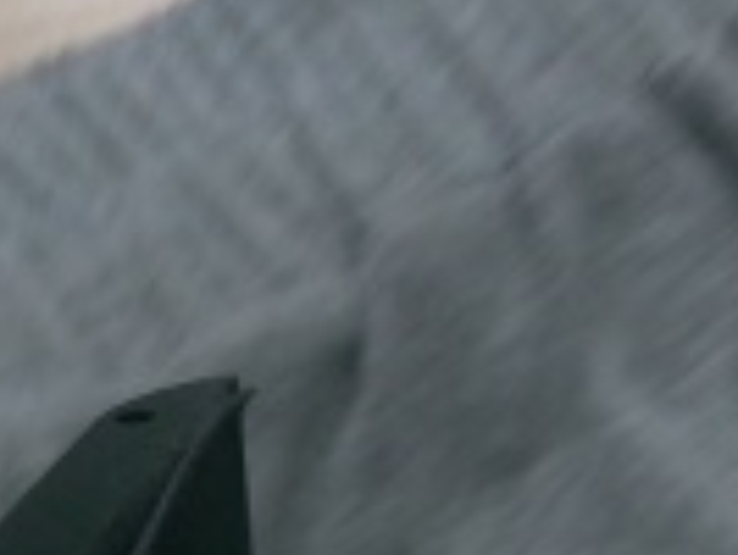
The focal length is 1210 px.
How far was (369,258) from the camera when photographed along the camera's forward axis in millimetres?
176

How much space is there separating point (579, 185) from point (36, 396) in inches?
3.29

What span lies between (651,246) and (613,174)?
0.014m

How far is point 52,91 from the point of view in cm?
20.4

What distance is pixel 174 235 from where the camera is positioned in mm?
184

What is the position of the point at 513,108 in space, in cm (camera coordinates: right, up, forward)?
(2.4, 2.7, 19.5)

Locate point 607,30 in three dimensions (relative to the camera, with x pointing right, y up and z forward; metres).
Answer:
(0.041, 0.042, 0.204)

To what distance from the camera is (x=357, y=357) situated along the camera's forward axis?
16.8 centimetres

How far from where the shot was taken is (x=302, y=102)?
19.9 cm

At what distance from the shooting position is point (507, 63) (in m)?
0.201

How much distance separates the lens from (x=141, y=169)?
0.631 feet

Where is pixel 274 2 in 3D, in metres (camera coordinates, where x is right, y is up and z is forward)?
(-0.015, 0.047, 0.214)

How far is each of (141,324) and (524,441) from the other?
5.7cm

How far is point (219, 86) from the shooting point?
0.665ft

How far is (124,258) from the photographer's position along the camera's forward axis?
182mm
